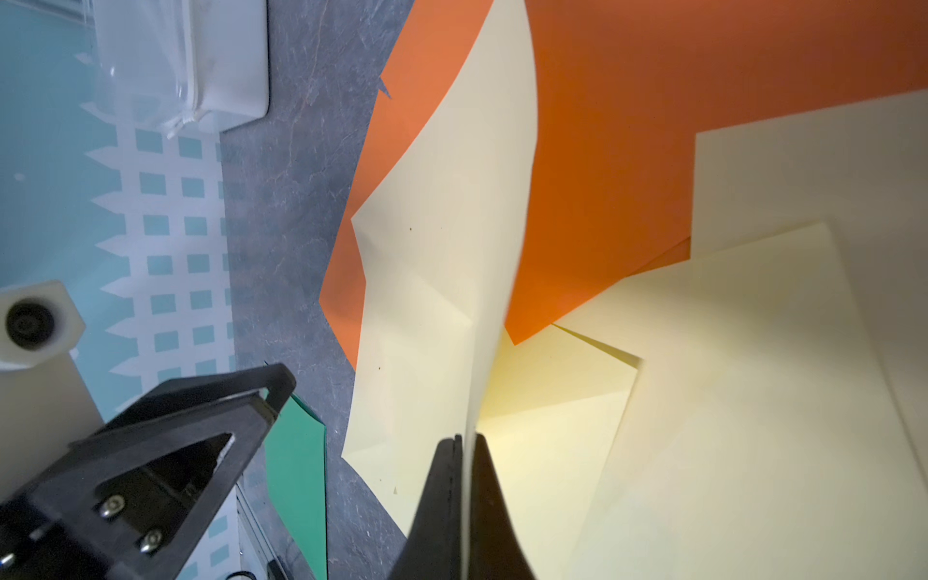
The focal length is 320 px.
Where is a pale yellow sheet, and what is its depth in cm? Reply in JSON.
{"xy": [440, 224], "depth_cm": 19.4}
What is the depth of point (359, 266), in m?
0.26
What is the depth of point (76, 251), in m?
0.47
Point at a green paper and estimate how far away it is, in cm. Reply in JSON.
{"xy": [295, 443], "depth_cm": 39.1}
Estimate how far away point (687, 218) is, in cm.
11.2
